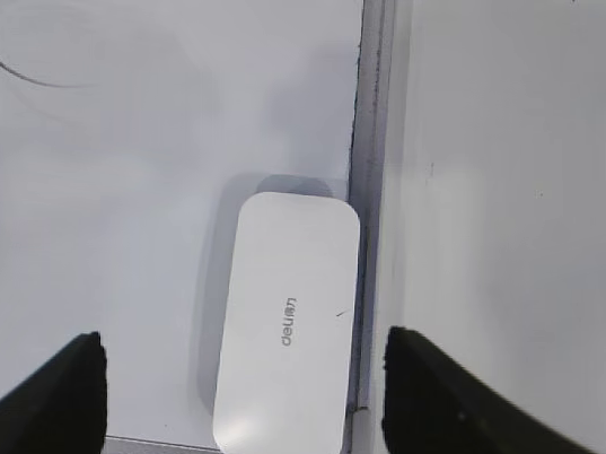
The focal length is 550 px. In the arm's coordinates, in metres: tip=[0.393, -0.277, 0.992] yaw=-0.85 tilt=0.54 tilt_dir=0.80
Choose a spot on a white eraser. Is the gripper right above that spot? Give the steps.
White eraser: pixel (287, 328)
Spot straight below the gripper: (250, 338)
Offset right in the picture ≈ 0.017 m
Offset up in the picture ≈ 0.005 m
Picture right, in the arm's axes = (cos(yaw), sin(yaw)) = (cos(-0.85), sin(-0.85)) = (0.660, -0.751)
Picture up, in the arm's axes = (-sin(yaw), cos(yaw)) = (0.751, 0.660)
Move = offset right · picture right + offset up · picture up = 0.017 · (0.660, -0.751) + 0.005 · (0.751, 0.660) = (0.015, -0.009) m
New position = tip + move = (0.393, -0.277) + (0.015, -0.009) = (0.408, -0.286) m
Distance to move = √(0.015² + (-0.009)²) = 0.017 m
Lined up (within 0.02 m)? 0.017 < 0.02, so yes
